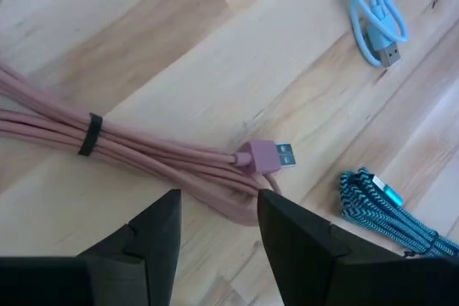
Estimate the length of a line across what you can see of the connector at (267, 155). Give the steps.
True size ≈ 1.6 cm
Opposite edges: (267, 140), (267, 173)
Size in pixels = 173 - 140 = 33 px
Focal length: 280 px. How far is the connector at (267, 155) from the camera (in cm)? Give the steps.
Depth = focal length × true size / size in pixels = 280 × 1.6 / 33 = 13.6 cm
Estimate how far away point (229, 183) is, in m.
0.131
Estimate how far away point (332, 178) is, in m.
0.160
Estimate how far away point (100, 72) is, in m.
0.109
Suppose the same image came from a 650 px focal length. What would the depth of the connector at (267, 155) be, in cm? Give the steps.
Depth = focal length × true size / size in pixels = 650 × 1.6 / 33 = 31.5 cm
